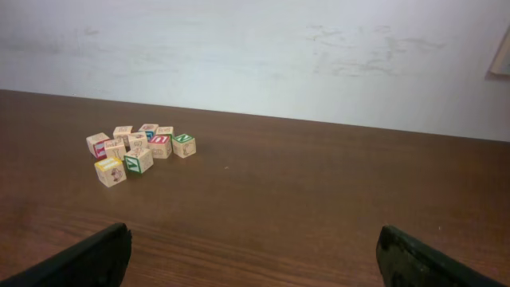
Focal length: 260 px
Question: Check the distance from my fingertips to the neighbour block near 110,171.
A) 354 mm
B) 168 mm
C) 80 mm
D) 746 mm
Answer: A) 354 mm

